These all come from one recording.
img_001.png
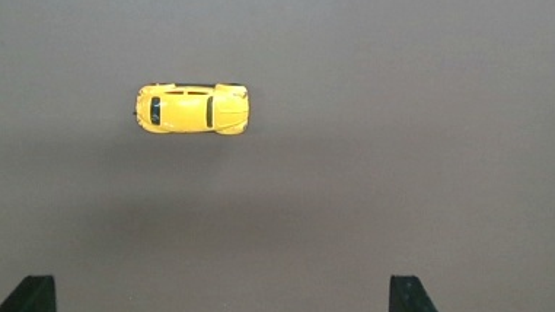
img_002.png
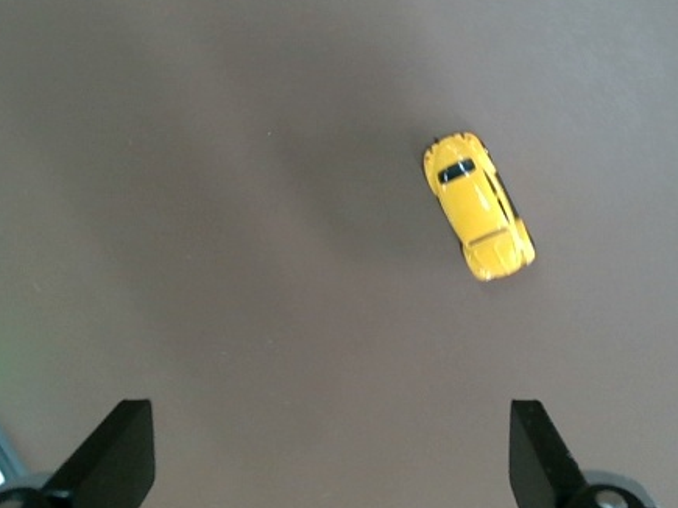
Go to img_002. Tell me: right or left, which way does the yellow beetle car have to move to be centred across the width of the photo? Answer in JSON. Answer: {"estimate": "left"}
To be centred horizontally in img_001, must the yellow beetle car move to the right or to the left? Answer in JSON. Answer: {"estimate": "right"}
